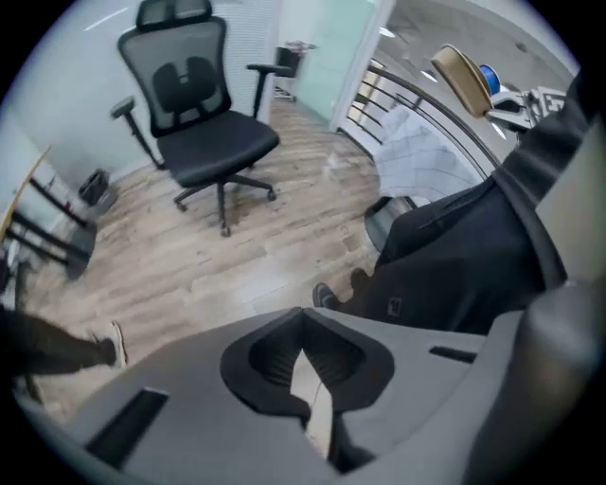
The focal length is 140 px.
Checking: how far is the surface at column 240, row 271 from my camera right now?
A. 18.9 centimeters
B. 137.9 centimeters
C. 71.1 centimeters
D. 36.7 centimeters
C
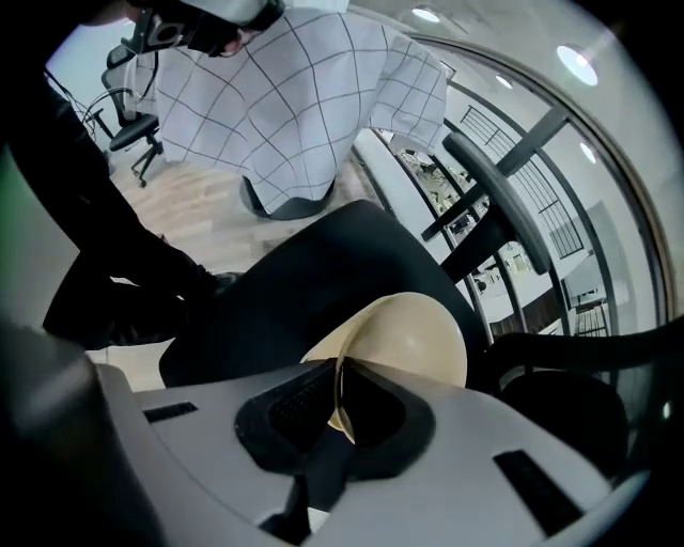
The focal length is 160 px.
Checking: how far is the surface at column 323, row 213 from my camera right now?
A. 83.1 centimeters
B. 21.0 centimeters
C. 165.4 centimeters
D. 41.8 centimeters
A
